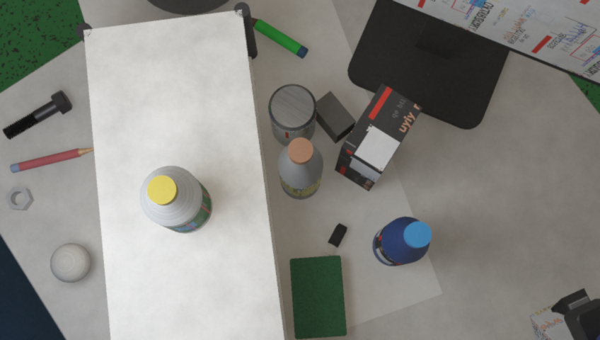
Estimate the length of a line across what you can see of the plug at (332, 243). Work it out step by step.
Actual span ≈ 4.8 cm
Edges: (327, 254), (343, 225)
Span in pixels = √((343 - 327)² + (254 - 225)²) = 33 px
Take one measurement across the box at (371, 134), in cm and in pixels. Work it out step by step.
Actual span ≈ 6.0 cm
Edges: (356, 124), (396, 150)
Span in pixels = √((396 - 356)² + (150 - 124)²) = 48 px
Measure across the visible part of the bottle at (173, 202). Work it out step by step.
Actual span ≈ 6.4 cm
Edges: (155, 221), (197, 179)
Span in pixels = √((197 - 155)² + (221 - 179)²) = 59 px
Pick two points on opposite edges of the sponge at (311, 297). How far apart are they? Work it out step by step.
Actual span ≈ 7.2 cm
Edges: (292, 299), (343, 295)
Span in pixels = √((343 - 292)² + (299 - 295)²) = 51 px
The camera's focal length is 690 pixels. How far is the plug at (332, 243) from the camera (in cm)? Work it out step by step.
Depth = focal length · actual span / span in pixels = 690 · 4.8 / 33 = 100.4 cm
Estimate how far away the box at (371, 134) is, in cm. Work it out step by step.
Depth = focal length · actual span / span in pixels = 690 · 6.0 / 48 = 86.2 cm
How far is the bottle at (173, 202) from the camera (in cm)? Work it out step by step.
Depth = focal length · actual span / span in pixels = 690 · 6.4 / 59 = 74.8 cm
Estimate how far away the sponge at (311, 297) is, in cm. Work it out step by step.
Depth = focal length · actual span / span in pixels = 690 · 7.2 / 51 = 97.4 cm
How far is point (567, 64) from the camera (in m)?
0.89
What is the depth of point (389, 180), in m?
1.04
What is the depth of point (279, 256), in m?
1.02
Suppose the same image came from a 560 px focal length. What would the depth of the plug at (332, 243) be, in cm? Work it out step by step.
Depth = focal length · actual span / span in pixels = 560 · 4.8 / 33 = 81.5 cm
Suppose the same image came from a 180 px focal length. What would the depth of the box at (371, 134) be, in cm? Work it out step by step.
Depth = focal length · actual span / span in pixels = 180 · 6.0 / 48 = 22.5 cm
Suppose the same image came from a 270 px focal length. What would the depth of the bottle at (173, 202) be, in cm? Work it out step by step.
Depth = focal length · actual span / span in pixels = 270 · 6.4 / 59 = 29.3 cm
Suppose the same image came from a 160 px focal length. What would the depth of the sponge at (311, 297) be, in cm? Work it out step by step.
Depth = focal length · actual span / span in pixels = 160 · 7.2 / 51 = 22.6 cm
